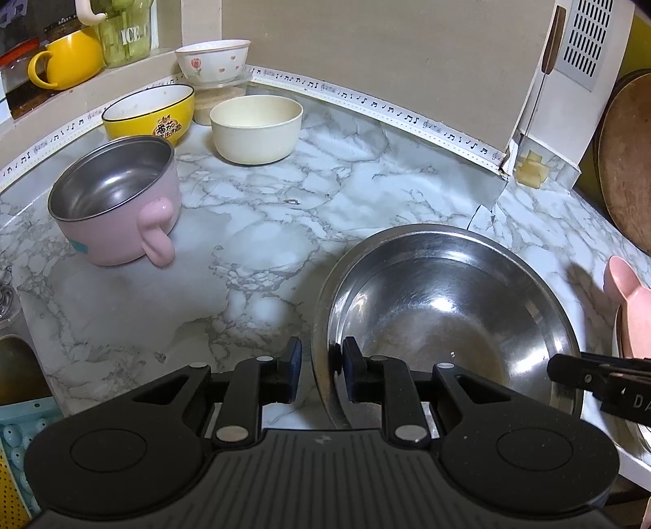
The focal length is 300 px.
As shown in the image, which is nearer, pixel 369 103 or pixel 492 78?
pixel 492 78

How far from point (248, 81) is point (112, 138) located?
0.235m

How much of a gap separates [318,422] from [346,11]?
42.9 cm

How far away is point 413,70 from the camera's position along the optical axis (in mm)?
288

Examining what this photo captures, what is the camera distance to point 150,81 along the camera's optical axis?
13.98 inches

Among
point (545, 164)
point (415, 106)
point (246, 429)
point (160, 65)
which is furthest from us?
point (545, 164)

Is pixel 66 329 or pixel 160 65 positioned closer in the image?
pixel 66 329

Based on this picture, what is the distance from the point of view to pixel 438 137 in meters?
0.320

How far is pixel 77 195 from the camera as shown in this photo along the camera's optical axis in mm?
215

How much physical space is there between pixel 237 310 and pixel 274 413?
8.2cm

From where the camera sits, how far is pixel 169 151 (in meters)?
0.229

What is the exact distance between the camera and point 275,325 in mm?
215

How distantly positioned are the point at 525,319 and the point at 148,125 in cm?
41.7

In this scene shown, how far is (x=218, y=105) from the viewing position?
0.325 m

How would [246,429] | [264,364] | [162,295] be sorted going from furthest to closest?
[162,295] > [264,364] > [246,429]

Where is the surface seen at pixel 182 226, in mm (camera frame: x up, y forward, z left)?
(43, 269, 134)

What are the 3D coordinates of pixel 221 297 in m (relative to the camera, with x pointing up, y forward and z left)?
(-0.020, 0.225, 0.077)

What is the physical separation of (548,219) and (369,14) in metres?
0.370

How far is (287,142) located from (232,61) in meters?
0.166

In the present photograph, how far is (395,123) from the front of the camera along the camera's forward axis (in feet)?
1.098

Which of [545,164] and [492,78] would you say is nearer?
[492,78]

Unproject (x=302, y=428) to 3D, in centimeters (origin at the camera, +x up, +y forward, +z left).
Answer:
(-9.7, 17.0, 1.2)

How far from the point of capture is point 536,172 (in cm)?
40.1
